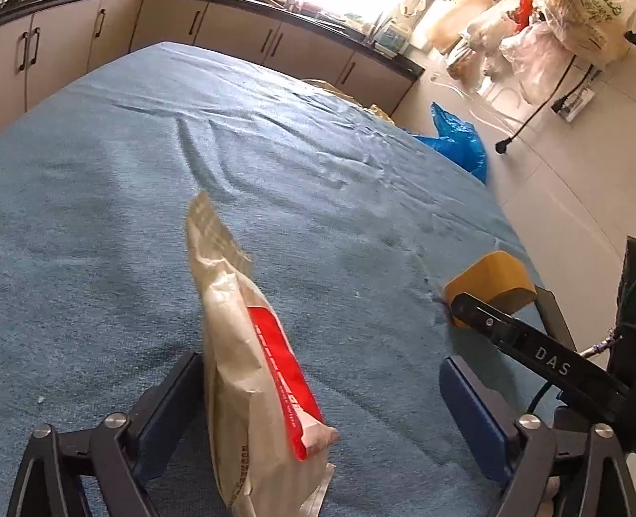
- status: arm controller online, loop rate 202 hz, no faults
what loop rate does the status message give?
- 202 hz
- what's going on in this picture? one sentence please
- a gripper is over a table covered in blue fabric, with a cream and red packet between its jaws and a yellow-orange object off to the right, and kitchen cabinets in the background.
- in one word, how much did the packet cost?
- unknown
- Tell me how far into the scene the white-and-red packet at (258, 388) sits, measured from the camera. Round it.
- Roughly 8 centimeters from the viewpoint.
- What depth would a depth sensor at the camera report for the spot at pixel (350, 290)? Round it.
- That's 18 centimeters.
